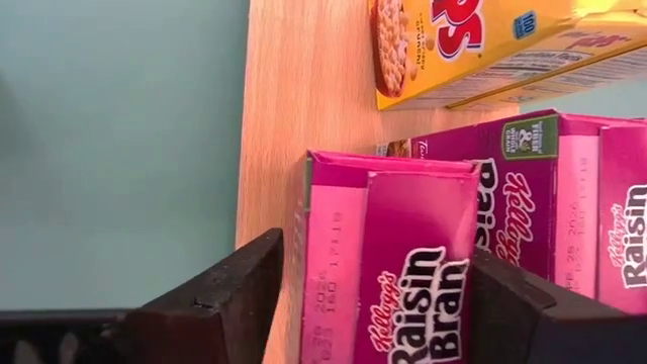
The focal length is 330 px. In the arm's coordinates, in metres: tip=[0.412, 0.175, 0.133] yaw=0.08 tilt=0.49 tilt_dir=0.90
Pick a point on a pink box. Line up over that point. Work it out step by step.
Pink box: pixel (389, 268)
Where the gripper would land: (356, 242)
Offset right in the picture ≈ -0.007 m, ignoring height (the point only appears right of the landing spot because of the viewpoint)
Offset up in the picture ≈ 0.000 m
Picture right, in the arm's axes = (cos(yaw), sin(yaw)) = (cos(0.08), sin(0.08)) = (0.997, 0.080)
Picture up, in the arm's axes = (-sin(yaw), cos(yaw)) = (-0.080, 0.997)
Move = offset right × picture right + offset up × picture up = -0.007 × (0.997, 0.080) + 0.000 × (-0.080, 0.997) = (-0.007, -0.001) m
Goal = tip + move = (0.412, 0.175) + (-0.007, -0.001) = (0.405, 0.174) m
Length of the move = √((-0.007)² + (-0.001)²) = 0.007 m
Lined up already (within 0.02 m)? 0.007 < 0.02, so yes
